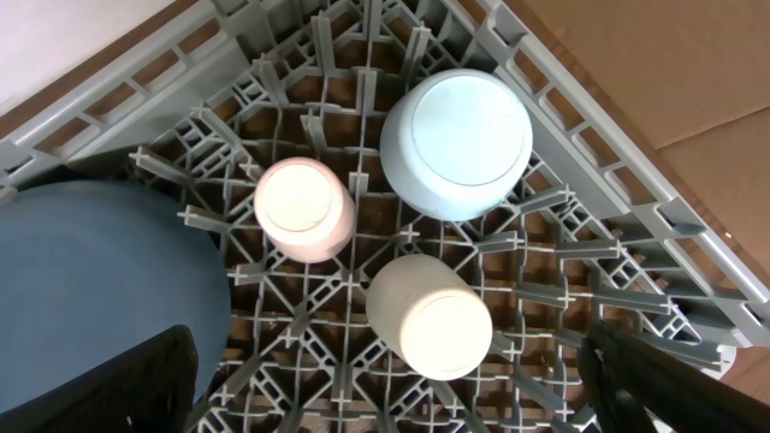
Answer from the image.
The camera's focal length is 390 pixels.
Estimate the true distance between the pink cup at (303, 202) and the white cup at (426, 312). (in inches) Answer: 4.0 inches.
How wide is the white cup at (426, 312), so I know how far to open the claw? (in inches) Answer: 2.3 inches.
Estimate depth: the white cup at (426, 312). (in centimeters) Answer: 22.7 centimeters.
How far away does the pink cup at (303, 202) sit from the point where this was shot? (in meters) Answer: 0.248 meters.
